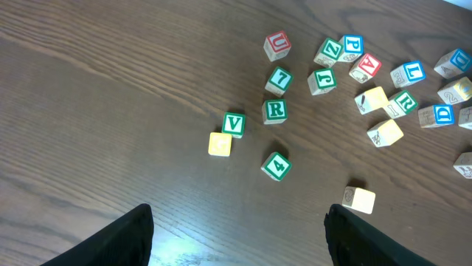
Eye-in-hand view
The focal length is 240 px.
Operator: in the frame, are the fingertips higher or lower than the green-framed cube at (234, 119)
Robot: Lower
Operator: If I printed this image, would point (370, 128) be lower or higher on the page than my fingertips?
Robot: Higher
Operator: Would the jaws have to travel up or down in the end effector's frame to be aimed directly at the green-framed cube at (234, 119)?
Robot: Down
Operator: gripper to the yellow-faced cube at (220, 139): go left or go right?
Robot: Left
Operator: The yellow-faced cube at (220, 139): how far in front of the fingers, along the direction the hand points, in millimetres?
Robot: 229 mm
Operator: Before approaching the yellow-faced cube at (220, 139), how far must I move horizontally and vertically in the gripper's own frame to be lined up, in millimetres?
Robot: Left by 24 mm, down by 84 mm
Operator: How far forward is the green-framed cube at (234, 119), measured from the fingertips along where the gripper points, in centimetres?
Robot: 24.6 cm
